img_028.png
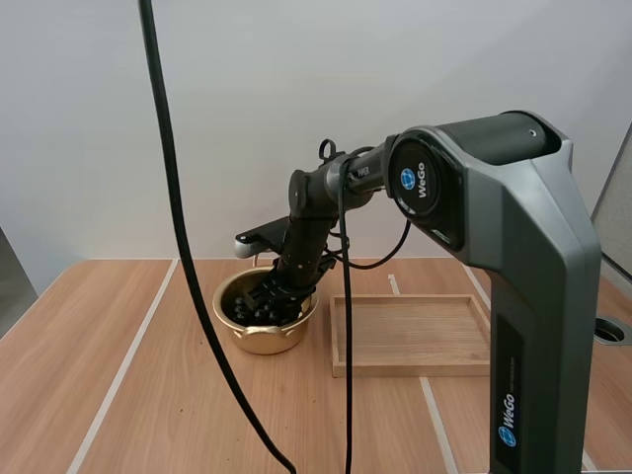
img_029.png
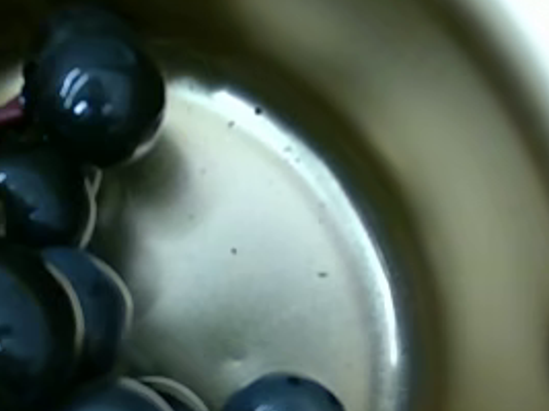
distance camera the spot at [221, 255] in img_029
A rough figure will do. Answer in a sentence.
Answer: Seen from the camera, the spot at [221, 255] in img_029 lies at a depth of 149 mm.
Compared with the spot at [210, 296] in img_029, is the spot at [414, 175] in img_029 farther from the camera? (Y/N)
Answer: N
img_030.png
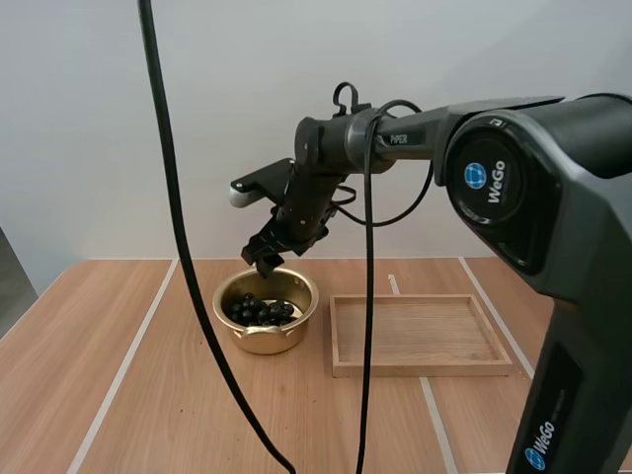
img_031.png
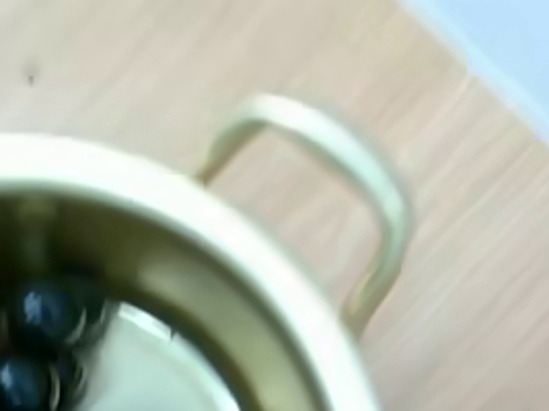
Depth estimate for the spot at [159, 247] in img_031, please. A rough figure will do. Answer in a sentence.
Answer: The spot at [159, 247] in img_031 is at a depth of 198 mm.
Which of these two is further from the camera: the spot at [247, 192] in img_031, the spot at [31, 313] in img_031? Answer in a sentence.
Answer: Given the spot at [247, 192] in img_031 and the spot at [31, 313] in img_031, the farther one from the lens is the spot at [247, 192] in img_031.
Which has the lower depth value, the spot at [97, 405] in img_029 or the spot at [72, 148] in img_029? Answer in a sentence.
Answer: Between the spot at [97, 405] in img_029 and the spot at [72, 148] in img_029, the one more in the foreground is the spot at [97, 405] in img_029.
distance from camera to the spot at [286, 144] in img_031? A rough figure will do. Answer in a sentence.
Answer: The range from the camera to the spot at [286, 144] in img_031 is 277 mm.
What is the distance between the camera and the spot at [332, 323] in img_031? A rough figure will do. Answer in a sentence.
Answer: Judging by eye, the spot at [332, 323] in img_031 is 181 mm from the camera.
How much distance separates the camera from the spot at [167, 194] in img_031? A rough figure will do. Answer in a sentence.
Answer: The scene depth at the spot at [167, 194] in img_031 is 186 mm.
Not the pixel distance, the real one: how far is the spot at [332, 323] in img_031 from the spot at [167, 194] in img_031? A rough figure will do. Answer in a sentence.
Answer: The spot at [332, 323] in img_031 and the spot at [167, 194] in img_031 sit about 48 mm from each other.
